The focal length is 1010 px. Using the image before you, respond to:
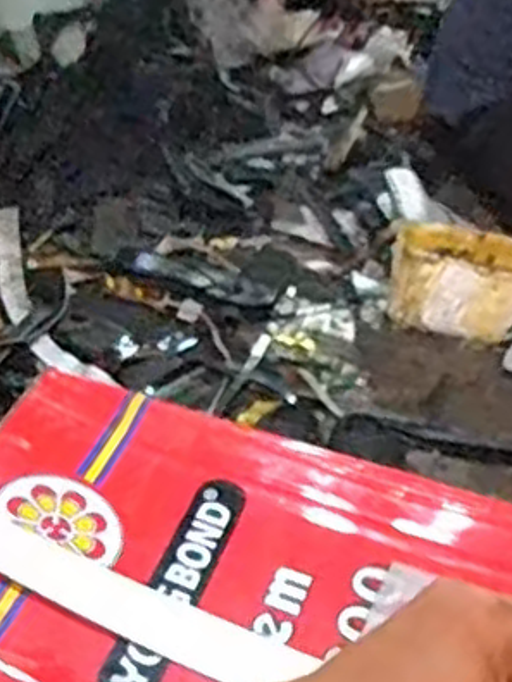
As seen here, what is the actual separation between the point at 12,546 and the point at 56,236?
4.036 ft

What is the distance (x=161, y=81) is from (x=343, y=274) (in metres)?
0.576

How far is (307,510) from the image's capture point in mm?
518

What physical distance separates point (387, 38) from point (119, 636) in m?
2.270

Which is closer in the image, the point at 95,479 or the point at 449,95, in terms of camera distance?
the point at 95,479

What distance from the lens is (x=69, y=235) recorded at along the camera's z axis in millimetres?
1654

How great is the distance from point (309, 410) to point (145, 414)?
79.7cm

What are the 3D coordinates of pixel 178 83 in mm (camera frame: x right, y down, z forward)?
(-151, -477, 1965)

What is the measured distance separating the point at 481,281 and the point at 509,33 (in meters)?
0.567

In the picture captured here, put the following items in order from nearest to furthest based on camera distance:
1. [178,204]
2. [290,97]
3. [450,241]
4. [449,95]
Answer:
1. [450,241]
2. [178,204]
3. [449,95]
4. [290,97]

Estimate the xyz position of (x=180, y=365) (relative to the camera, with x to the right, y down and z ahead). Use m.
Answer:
(-0.103, 0.035, 1.373)

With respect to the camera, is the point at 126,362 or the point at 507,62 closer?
the point at 126,362

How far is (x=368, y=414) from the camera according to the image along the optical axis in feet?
4.513

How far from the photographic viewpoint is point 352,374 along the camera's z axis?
1.455 m

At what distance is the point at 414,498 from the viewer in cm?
52.8

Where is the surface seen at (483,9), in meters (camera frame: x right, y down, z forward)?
(0.375, -0.551, 1.864)

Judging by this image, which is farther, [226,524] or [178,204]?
[178,204]

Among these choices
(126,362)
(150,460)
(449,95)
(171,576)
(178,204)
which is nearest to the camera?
(171,576)

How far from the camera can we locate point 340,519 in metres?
0.514

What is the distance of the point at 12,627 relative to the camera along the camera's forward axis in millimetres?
432

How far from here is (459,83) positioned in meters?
1.920

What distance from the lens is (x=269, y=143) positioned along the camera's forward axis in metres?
1.962

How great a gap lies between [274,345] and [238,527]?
97.0 cm
